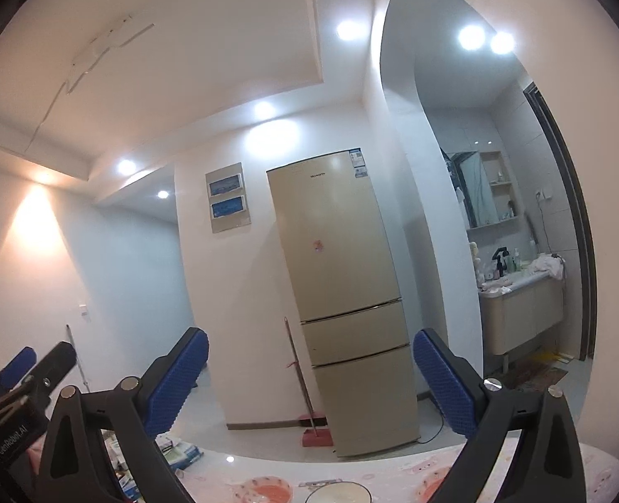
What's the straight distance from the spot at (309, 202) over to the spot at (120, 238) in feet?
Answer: 8.1 feet
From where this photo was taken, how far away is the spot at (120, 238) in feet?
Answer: 7.8 feet
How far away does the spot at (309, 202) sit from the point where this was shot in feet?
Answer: 4.2 feet
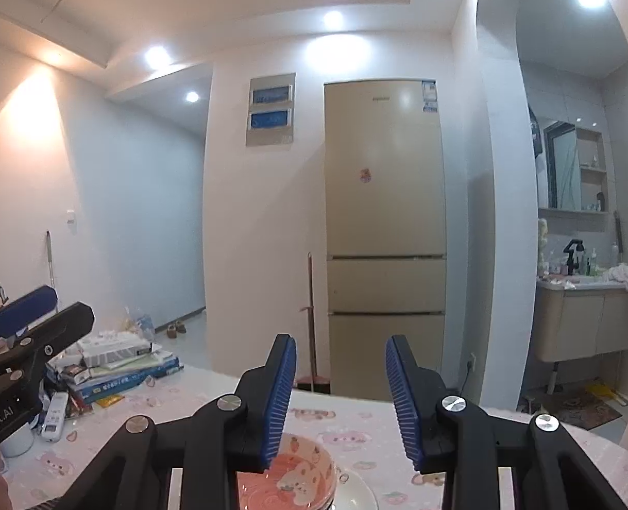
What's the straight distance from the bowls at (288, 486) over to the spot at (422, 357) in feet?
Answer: 3.8 feet
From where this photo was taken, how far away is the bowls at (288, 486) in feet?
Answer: 0.9 feet
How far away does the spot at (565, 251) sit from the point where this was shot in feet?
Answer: 4.9 feet
